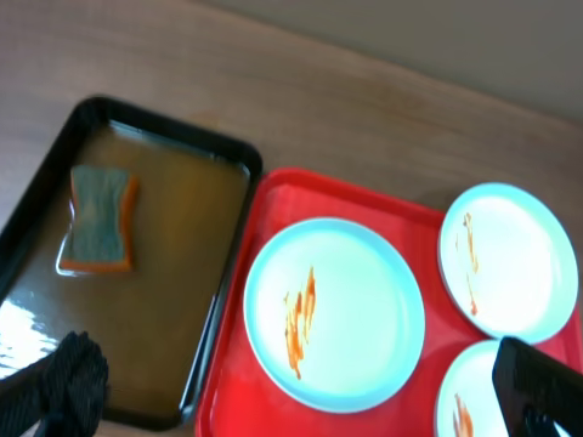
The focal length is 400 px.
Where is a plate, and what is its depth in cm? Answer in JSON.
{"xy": [361, 339], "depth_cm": 39.3}
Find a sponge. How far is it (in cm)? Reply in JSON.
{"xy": [105, 187], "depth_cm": 35.3}
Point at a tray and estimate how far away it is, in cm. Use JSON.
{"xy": [247, 408], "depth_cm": 34.3}
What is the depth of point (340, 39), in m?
0.558
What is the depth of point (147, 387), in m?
0.325
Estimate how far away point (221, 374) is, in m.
0.348
